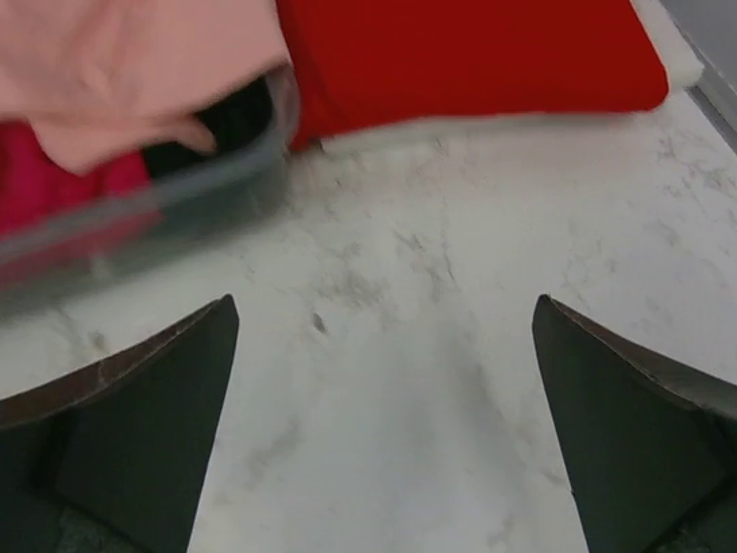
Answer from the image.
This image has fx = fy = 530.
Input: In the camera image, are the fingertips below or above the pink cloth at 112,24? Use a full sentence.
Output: The fingertips appear below the pink cloth at 112,24 in the camera image.
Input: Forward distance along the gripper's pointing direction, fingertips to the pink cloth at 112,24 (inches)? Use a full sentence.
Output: The gripper's remaining advance to be level with the pink cloth at 112,24 is 8.2 inches.
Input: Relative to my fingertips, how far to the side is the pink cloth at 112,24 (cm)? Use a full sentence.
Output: Measured sideways from the fingers, the position of the pink cloth at 112,24 is 15.6 centimetres to the left.
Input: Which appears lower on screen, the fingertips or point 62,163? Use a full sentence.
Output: In the picture, the fingertips appear lower than point 62,163.
